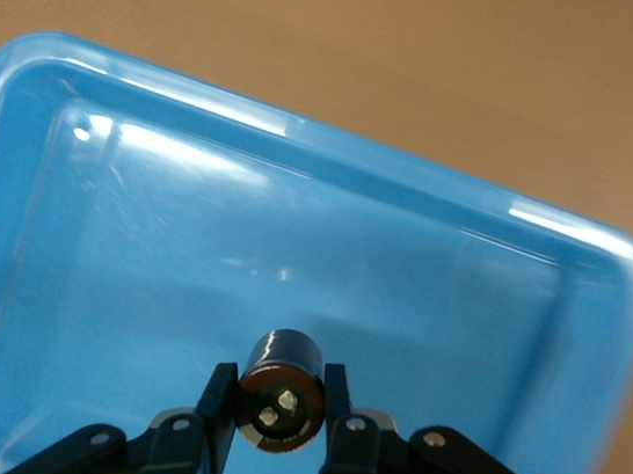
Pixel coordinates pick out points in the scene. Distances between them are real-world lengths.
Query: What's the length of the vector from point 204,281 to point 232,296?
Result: 1.7 cm
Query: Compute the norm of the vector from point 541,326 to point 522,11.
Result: 16.5 cm
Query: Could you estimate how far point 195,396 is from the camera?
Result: 24.3 cm
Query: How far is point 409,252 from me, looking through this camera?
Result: 23.9 cm
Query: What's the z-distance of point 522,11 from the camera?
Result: 23.0 cm
